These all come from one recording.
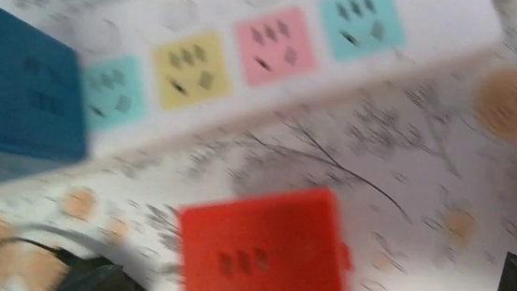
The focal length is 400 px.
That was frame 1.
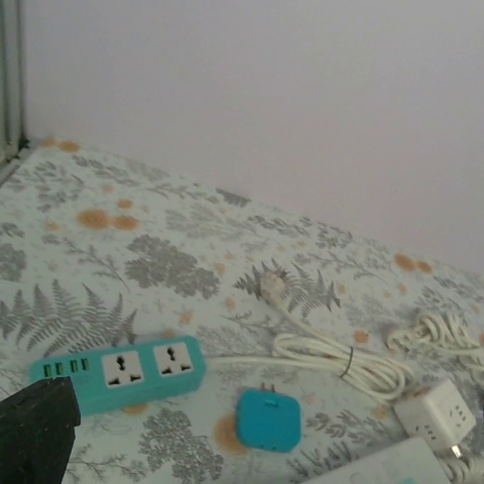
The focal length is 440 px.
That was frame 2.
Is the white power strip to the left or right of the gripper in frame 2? Right.
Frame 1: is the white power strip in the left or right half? Right.
